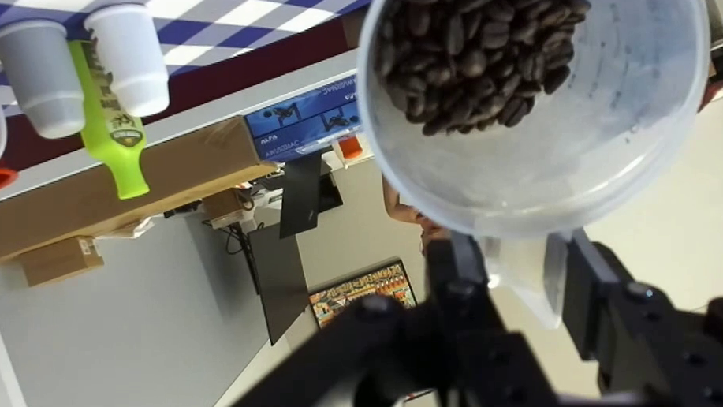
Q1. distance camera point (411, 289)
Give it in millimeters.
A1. 3247 millimeters.

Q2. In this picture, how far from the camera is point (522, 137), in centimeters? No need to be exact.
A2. 17 centimeters.

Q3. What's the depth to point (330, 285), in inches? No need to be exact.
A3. 129 inches.

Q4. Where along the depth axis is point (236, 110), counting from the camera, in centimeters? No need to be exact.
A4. 82 centimeters.

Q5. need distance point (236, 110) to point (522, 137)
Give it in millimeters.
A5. 700 millimeters.

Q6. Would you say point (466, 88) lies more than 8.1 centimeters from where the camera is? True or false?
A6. True.

